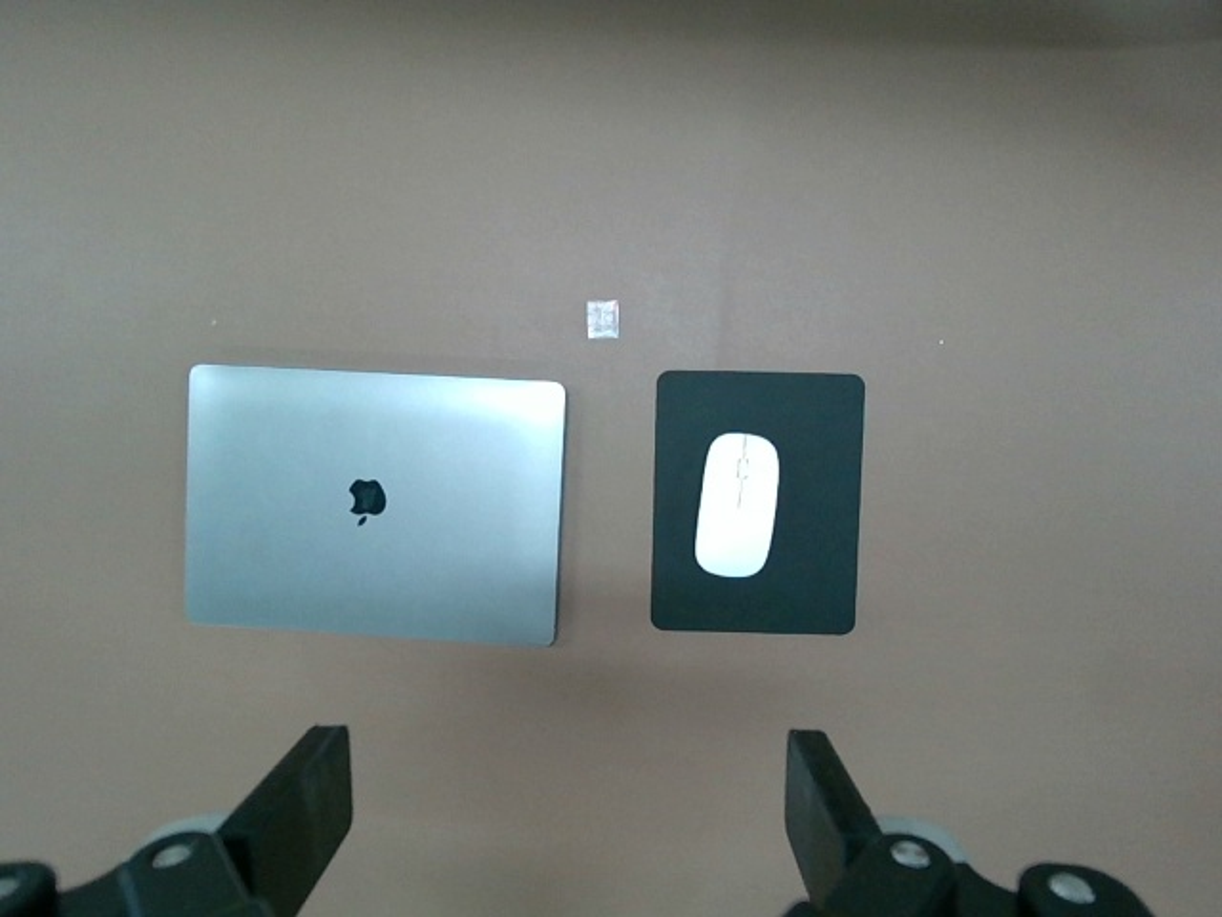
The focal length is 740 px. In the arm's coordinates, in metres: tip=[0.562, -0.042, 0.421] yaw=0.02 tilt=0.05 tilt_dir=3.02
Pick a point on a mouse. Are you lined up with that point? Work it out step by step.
Mouse: pixel (736, 516)
Spot straight below the gripper: (631, 501)
Gap right in the picture ≈ 0.083 m
Gap up in the picture ≈ -0.014 m
Picture right, in the arm's axes = (cos(yaw), sin(yaw)) = (cos(0.02), sin(0.02)) = (1.000, 0.020)
Picture up, in the arm's axes = (-sin(yaw), cos(yaw)) = (-0.020, 1.000)
Move = gap right × picture right + gap up × picture up = 0.083 × (1.000, 0.020) + (-0.014) × (-0.020, 1.000) = (0.083, -0.012) m
Target = tip + move = (0.562, -0.042) + (0.083, -0.012) = (0.645, -0.054) m
Length of the move = √(0.083² + (-0.012)²) = 0.084 m
Lined up (within 0.02 m)? 0.084 ≥ 0.02, so no
